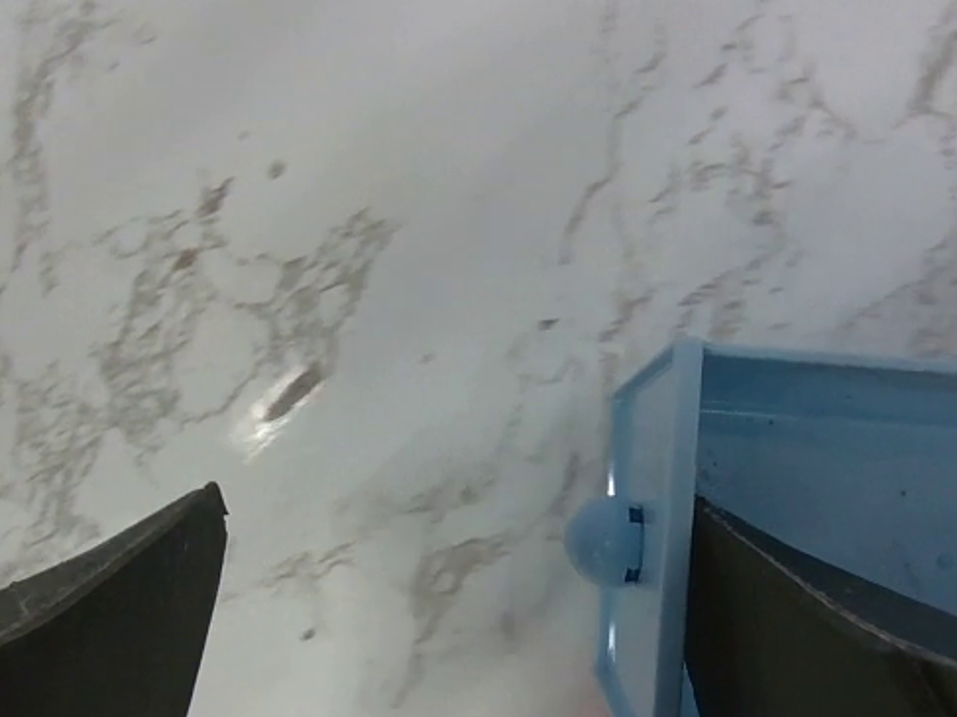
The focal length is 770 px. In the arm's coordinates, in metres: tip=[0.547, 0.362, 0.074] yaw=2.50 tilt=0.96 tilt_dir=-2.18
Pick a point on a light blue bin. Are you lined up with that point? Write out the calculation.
Light blue bin: at (920, 476)
Spot straight below the gripper: (450, 503)
Offset right in the image: about 0.102 m
Offset up in the image: about 0.005 m
Image right, in the arm's axes = (cos(yaw), sin(yaw)) = (cos(2.50), sin(2.50)) = (-0.801, 0.598)
Image up, in the arm's axes = (-sin(yaw), cos(yaw)) = (-0.598, -0.801)
Move = offset right * image right + offset up * image up = 0.102 * (-0.801, 0.598) + 0.005 * (-0.598, -0.801) = (-0.085, 0.057) m
Goal = tip + move = (0.547, 0.362) + (-0.085, 0.057) = (0.462, 0.419) m
Distance to move = sqrt((-0.085)^2 + 0.057^2) = 0.102 m
Lined up (within 0.02 m)? 0.102 >= 0.02, so no
